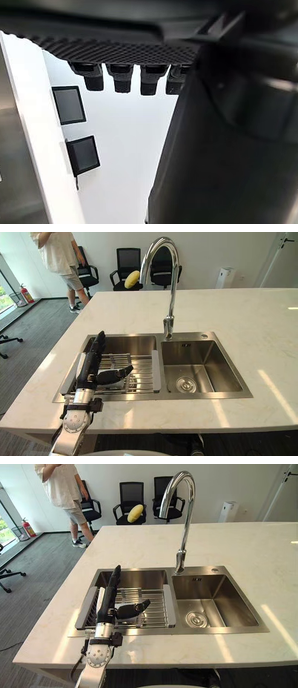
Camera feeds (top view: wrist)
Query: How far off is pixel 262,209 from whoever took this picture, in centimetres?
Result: Approx. 5.2 centimetres.
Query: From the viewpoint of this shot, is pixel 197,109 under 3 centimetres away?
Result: Nope.
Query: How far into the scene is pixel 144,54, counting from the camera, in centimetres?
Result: Approx. 7.9 centimetres.
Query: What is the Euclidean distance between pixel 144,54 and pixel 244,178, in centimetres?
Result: Approx. 5.1 centimetres.
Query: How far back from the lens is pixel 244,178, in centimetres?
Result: Approx. 5.1 centimetres.
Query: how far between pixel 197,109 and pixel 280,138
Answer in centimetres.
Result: Approx. 1.8 centimetres.
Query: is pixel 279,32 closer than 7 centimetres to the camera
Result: Yep.
